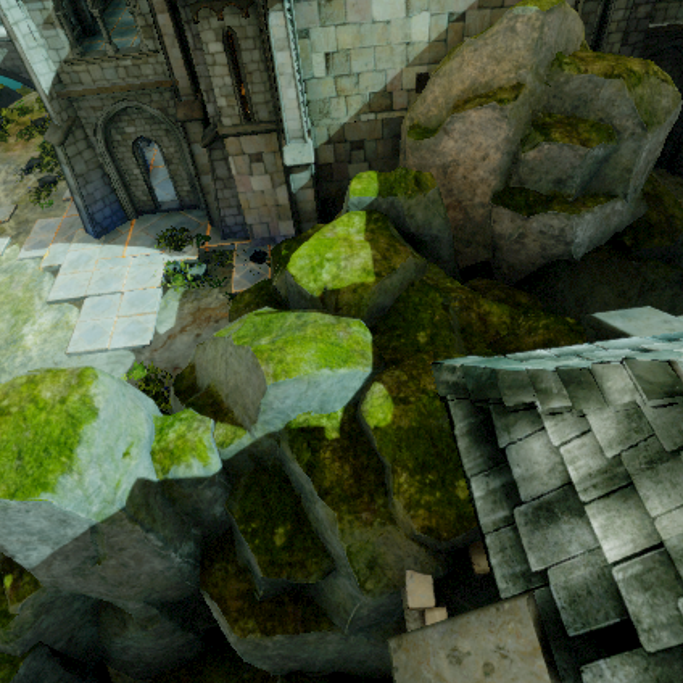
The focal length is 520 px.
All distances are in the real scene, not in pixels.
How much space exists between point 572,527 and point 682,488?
725mm

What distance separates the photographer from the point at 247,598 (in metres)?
8.99

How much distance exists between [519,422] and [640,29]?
1438 centimetres

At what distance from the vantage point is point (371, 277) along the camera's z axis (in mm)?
9968

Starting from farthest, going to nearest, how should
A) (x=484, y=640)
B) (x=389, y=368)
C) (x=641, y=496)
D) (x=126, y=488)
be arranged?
(x=389, y=368)
(x=126, y=488)
(x=484, y=640)
(x=641, y=496)

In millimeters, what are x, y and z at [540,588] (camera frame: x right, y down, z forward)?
(1251, 1515, 3437)

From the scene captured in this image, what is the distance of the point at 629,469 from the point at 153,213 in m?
18.3

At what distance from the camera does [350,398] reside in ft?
29.6

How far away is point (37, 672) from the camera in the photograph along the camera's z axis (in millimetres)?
9546

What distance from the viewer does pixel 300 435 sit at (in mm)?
8691

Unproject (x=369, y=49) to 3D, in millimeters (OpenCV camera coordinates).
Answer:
(721, -7458, 12208)

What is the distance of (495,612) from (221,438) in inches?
250

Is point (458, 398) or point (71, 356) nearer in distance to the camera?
point (458, 398)

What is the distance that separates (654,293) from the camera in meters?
12.2

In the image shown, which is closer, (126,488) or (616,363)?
(616,363)

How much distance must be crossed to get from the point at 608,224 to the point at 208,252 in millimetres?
12029

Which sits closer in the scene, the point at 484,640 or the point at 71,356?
the point at 484,640

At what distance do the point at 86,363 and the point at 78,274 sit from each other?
12.3 ft

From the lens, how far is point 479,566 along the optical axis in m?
7.97

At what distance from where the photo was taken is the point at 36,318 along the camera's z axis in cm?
1591

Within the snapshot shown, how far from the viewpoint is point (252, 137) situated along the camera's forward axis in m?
13.8

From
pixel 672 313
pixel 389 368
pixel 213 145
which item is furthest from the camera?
pixel 213 145

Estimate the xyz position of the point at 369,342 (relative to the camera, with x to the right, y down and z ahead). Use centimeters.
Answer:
(51, -4, 926)
